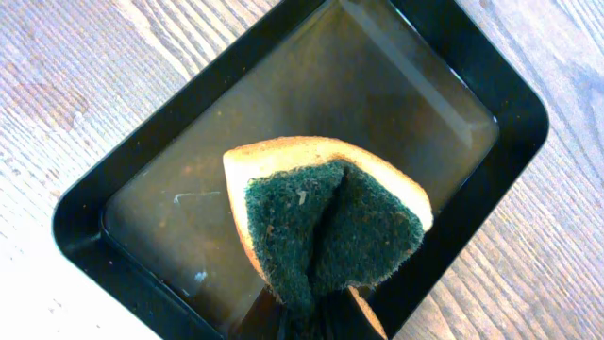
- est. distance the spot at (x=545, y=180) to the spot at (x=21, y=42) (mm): 398
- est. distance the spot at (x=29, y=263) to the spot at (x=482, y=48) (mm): 323
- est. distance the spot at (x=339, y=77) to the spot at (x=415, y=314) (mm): 186
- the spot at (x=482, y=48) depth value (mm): 210
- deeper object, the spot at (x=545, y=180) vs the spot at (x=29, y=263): spot at (x=545, y=180)
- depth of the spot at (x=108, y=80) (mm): 197
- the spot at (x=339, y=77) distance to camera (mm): 224
